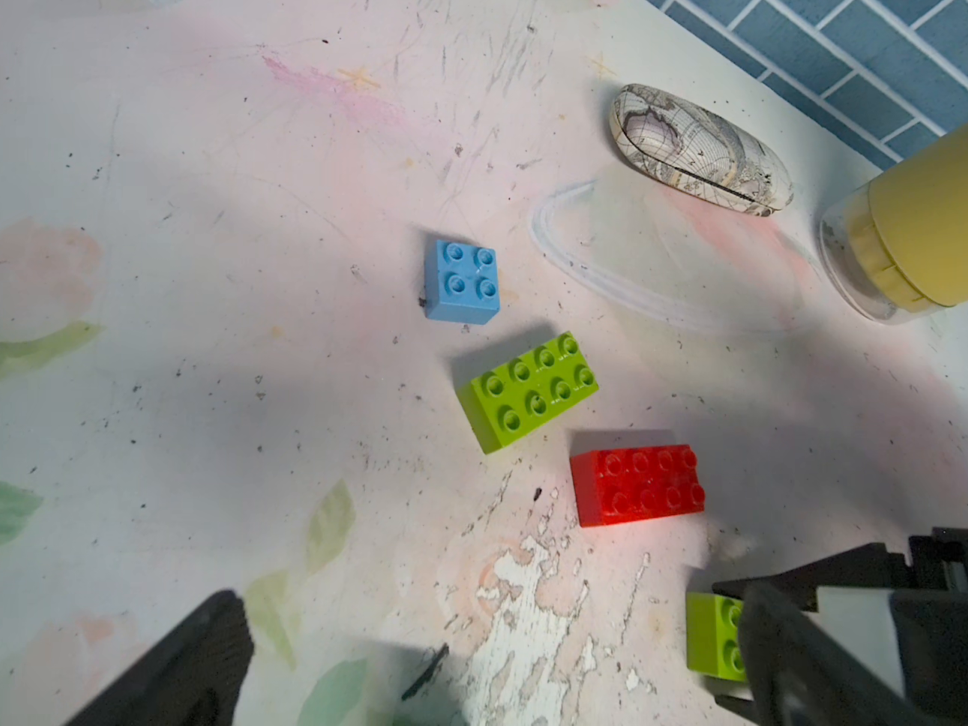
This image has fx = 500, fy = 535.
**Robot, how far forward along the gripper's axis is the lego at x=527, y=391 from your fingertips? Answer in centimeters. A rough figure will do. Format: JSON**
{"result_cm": 13}

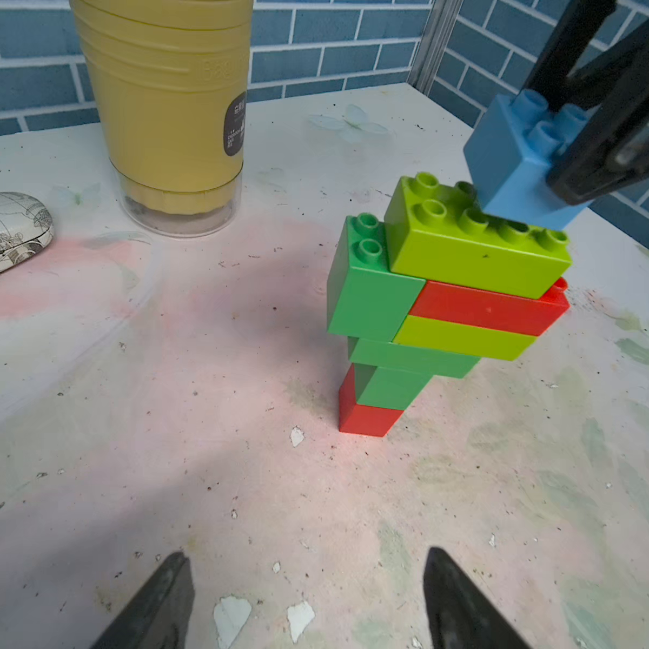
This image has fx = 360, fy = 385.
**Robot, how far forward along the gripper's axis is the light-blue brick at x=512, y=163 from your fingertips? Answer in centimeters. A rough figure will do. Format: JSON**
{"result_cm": 5}

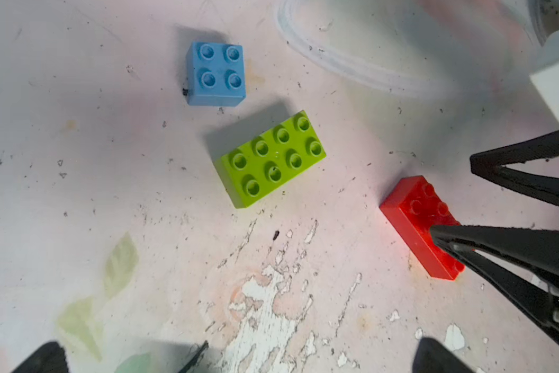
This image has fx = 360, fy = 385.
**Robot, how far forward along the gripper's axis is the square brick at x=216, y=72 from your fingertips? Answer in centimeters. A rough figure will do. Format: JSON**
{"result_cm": 15}

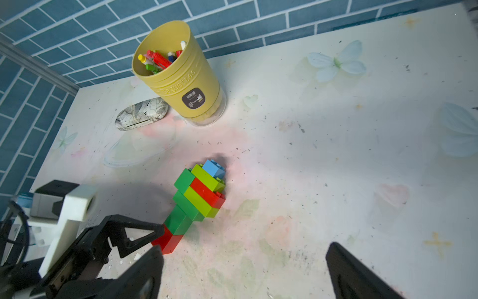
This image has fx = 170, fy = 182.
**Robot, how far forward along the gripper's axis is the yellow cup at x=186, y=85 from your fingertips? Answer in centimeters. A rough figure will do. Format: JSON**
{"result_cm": 25}

